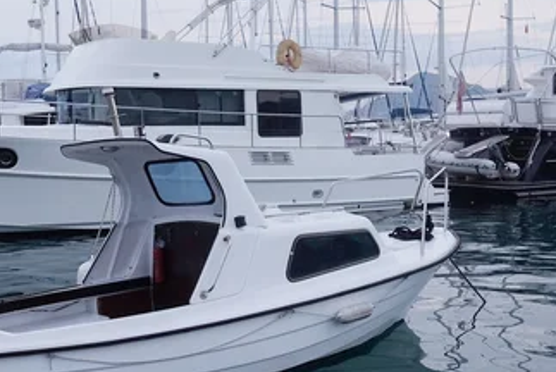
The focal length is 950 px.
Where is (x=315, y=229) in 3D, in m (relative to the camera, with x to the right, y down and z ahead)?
(0.35, 0.41, 8.86)

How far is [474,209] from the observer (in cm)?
2402

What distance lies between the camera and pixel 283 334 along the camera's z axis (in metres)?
8.41

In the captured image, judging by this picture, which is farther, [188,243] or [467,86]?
[467,86]

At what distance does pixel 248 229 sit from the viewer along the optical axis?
8.36 metres

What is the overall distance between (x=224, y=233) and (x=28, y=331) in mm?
1868

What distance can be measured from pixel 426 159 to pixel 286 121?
563cm

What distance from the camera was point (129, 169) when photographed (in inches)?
361

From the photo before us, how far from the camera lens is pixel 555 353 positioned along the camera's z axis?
955 cm

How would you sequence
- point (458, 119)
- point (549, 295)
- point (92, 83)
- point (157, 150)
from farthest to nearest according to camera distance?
point (458, 119), point (92, 83), point (549, 295), point (157, 150)

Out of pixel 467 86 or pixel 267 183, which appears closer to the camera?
pixel 267 183

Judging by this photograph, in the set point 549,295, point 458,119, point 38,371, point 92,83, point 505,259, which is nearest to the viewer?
point 38,371

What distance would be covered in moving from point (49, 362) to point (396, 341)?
422 cm

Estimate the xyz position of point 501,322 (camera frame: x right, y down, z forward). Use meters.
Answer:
(2.57, 1.57, 10.97)

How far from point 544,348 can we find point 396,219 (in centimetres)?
1091

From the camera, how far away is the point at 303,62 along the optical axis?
20700 millimetres

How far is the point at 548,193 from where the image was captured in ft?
83.9

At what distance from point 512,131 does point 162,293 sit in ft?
62.8

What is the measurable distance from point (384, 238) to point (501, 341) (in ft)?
5.41

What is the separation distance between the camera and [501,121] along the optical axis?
28655 millimetres

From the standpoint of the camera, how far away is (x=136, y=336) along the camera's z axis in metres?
7.45

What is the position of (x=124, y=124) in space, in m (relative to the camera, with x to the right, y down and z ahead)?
(-2.96, -1.18, 18.32)

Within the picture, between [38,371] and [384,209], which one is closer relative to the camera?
[38,371]
